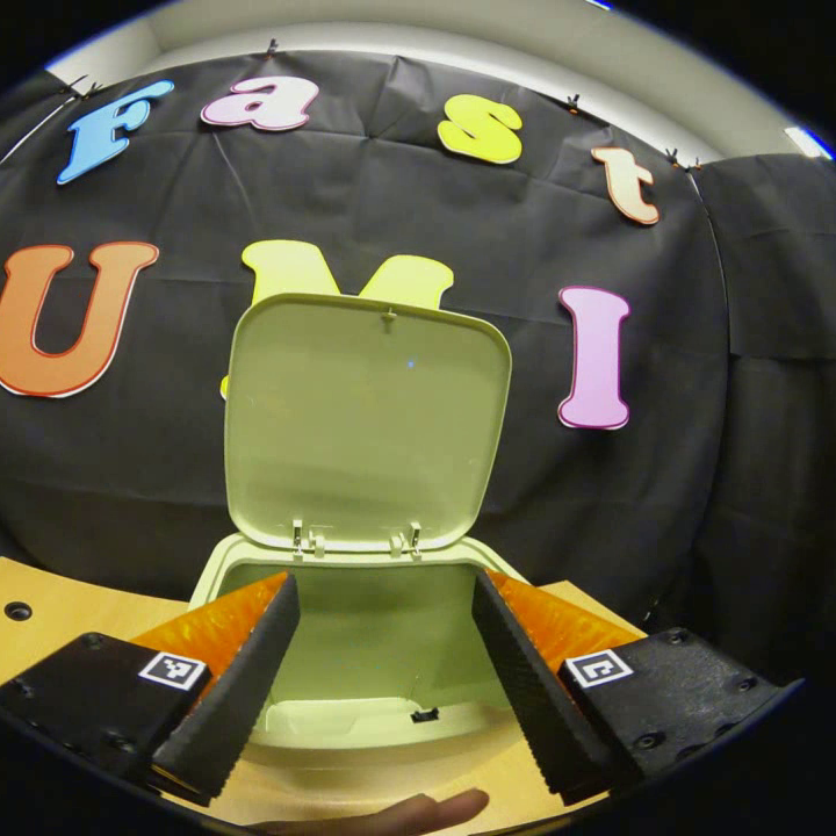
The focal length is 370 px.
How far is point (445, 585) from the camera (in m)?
0.27
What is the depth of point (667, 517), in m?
0.62
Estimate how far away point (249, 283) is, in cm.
49.0
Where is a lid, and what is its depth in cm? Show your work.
Pixel: (368, 379)
Opposite edges: (225, 413), (498, 438)
Size in the image = sqrt((498 - 225)^2 + (438 - 413)^2) = 274 px
True size ≈ 17.9 cm
Depth = focal length * true size / size in the image = 370 * 17.9 / 274 = 24.2 cm
